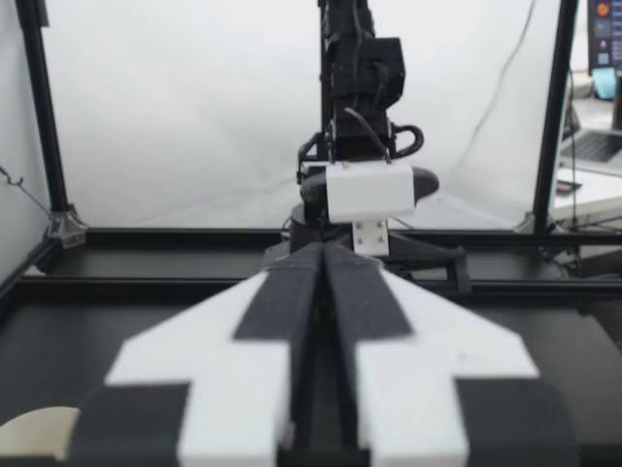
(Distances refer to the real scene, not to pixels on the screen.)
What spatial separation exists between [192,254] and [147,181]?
0.576 feet

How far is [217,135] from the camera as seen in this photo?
99.5 cm

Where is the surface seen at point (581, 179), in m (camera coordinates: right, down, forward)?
(0.500, -0.101, 1.236)

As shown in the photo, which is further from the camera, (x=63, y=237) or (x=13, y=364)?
(x=63, y=237)

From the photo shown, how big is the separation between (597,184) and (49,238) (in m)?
0.984

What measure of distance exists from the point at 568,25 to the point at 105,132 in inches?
27.80

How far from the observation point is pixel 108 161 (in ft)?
3.181

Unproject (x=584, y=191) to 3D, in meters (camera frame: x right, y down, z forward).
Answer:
(0.483, -0.074, 1.178)

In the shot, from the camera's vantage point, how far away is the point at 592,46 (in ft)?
5.431

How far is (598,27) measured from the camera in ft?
5.355

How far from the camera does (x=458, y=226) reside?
1020 millimetres

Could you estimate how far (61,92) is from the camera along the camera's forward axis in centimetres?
90.9

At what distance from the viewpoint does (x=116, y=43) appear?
2.961 feet

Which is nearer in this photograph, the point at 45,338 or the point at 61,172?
the point at 45,338

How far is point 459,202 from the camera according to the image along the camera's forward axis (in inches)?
41.66

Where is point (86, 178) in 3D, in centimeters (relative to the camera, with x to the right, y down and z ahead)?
(-38.0, -8.1, 96.7)

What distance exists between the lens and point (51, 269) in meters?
0.859

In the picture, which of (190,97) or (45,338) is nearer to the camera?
(45,338)

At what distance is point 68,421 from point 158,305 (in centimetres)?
30.5

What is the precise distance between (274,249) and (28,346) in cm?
32.9

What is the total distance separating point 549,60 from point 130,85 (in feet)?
2.068
